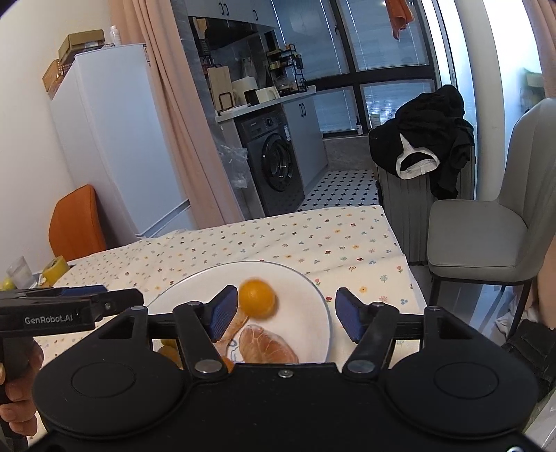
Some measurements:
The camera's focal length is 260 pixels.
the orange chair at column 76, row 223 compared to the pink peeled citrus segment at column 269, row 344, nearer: pink peeled citrus segment
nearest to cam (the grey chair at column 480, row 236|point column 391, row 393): point column 391, row 393
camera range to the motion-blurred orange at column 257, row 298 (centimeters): 22.8
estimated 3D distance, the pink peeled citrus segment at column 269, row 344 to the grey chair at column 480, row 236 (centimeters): 79.0
